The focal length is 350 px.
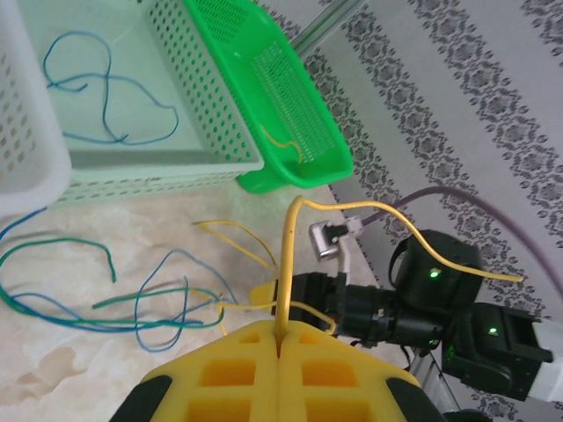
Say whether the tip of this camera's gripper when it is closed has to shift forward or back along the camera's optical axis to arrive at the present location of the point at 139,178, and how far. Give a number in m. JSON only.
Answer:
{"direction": "forward", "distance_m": 0.207}

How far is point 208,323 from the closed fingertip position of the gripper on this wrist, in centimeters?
31.0

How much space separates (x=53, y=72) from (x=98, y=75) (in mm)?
54

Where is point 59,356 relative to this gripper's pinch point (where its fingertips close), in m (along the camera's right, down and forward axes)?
(-0.171, 0.078, 0.175)

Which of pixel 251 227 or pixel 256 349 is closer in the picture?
pixel 256 349

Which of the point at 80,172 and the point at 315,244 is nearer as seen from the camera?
the point at 80,172

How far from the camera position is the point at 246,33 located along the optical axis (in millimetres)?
672

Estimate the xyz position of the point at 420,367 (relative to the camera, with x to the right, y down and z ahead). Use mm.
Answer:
(290, 307, 685)

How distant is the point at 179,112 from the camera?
19.55 inches

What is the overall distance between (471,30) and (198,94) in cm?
51.8

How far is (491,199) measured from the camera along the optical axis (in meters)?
0.648

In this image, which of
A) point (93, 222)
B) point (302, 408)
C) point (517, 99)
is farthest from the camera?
point (517, 99)

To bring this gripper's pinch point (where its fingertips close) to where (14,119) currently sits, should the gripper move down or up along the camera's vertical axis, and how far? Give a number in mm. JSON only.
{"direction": "up", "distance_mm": 101}

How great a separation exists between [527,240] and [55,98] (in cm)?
75.7

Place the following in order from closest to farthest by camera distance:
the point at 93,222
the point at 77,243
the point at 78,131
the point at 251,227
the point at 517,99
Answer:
the point at 77,243 < the point at 93,222 < the point at 78,131 < the point at 251,227 < the point at 517,99

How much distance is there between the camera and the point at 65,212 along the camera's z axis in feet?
1.057

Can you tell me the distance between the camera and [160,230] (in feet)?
1.279

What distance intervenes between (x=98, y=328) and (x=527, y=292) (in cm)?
70.5

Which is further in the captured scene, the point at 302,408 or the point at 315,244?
the point at 315,244

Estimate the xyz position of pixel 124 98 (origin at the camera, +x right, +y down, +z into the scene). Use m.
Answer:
(-0.191, -0.145, 0.434)

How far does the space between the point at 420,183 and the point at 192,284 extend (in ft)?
1.751

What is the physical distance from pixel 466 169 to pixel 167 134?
0.553 meters

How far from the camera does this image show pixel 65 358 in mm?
271

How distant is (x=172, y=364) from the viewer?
0.069 m

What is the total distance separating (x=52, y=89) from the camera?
36.6cm

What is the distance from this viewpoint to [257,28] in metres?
0.667

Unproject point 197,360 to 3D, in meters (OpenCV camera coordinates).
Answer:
(-0.016, 0.030, 0.071)
